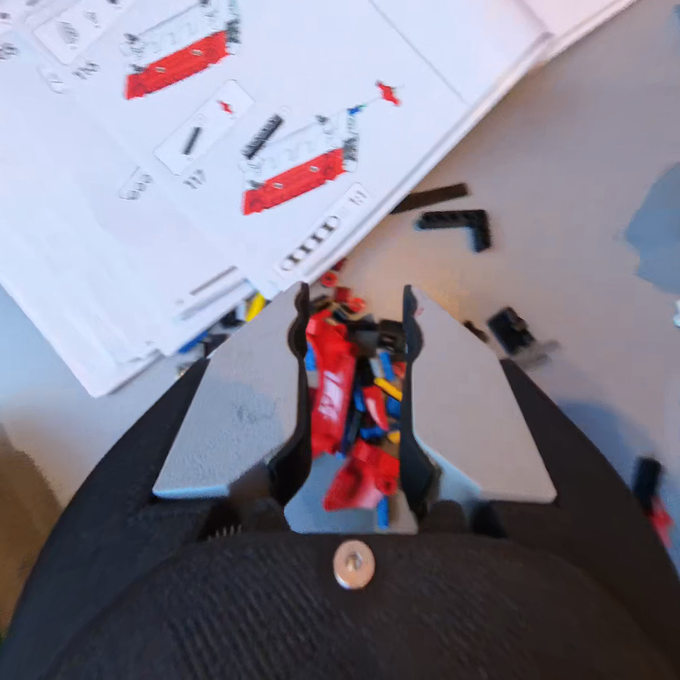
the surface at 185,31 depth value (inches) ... 6.7
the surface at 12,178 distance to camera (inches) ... 6.9
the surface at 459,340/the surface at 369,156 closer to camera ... surface at 459,340
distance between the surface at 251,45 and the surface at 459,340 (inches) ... 7.1
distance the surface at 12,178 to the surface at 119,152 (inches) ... 2.0
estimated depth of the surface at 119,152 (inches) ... 6.9
